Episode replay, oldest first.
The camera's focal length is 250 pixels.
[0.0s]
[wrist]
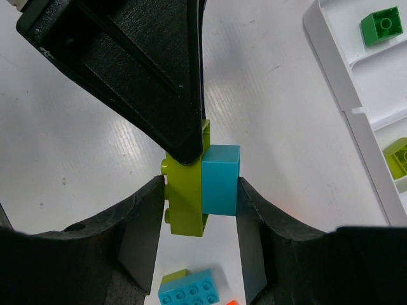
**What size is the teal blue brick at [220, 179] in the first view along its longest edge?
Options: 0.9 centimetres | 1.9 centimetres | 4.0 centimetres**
4.0 centimetres

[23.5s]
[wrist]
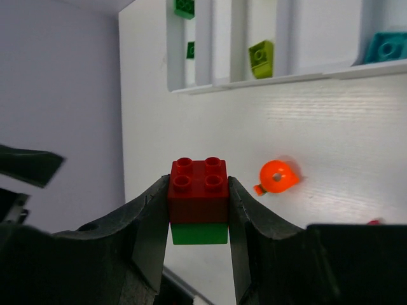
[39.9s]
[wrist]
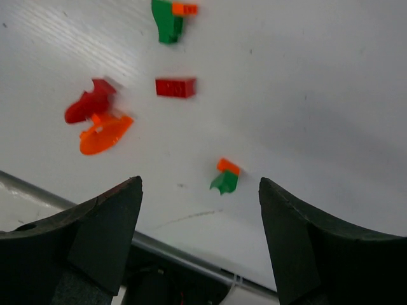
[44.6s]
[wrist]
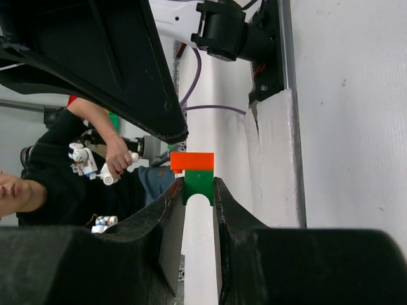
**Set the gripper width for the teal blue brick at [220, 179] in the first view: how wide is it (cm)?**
1.9 centimetres

